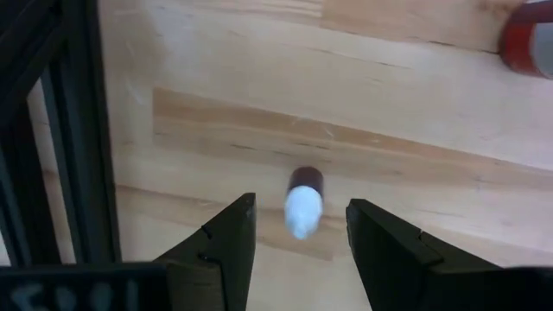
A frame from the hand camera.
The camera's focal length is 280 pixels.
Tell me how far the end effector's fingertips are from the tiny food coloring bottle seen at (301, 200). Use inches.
1.3 inches.
